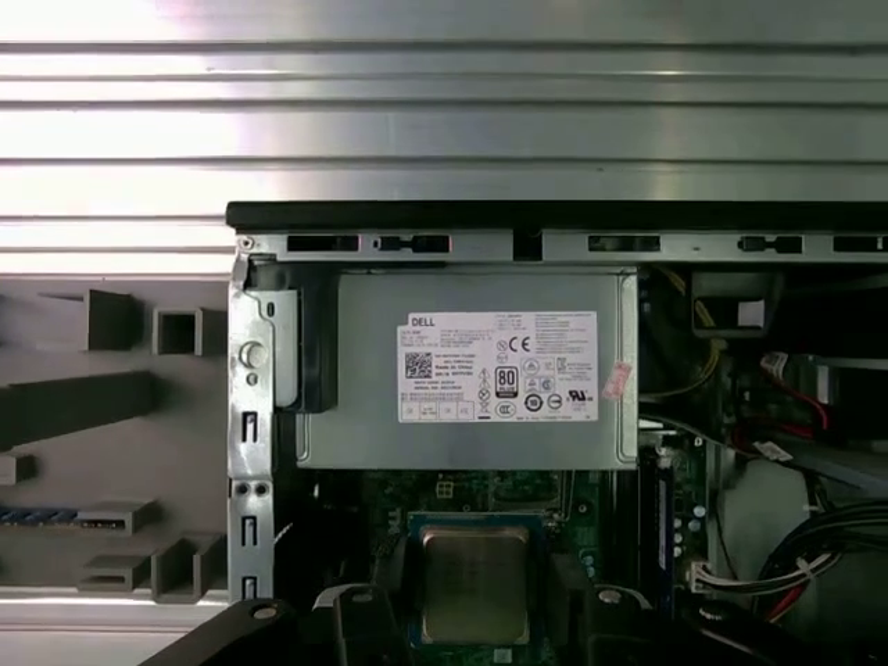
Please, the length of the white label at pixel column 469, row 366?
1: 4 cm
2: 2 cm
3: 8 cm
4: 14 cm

3: 8 cm

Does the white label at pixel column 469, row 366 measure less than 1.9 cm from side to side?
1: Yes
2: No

2: No

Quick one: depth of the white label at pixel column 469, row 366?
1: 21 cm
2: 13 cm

1: 21 cm

